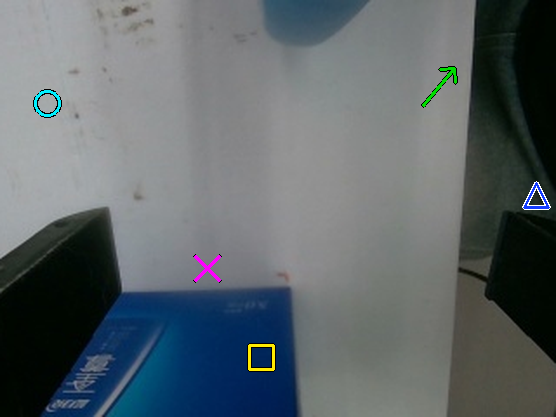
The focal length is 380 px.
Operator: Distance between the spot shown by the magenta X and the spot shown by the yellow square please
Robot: Estimated: 4.2 inches.
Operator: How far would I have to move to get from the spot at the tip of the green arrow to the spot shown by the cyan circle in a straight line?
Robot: Around 11.9 inches.
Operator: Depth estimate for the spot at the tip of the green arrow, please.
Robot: The camera is 10.7 inches from the spot at the tip of the green arrow.
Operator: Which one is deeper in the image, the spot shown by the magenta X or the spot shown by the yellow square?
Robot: The spot shown by the magenta X is more distant.
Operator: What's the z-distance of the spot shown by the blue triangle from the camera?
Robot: The depth is 15.1 inches.
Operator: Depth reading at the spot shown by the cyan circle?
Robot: Around 11.0 inches.
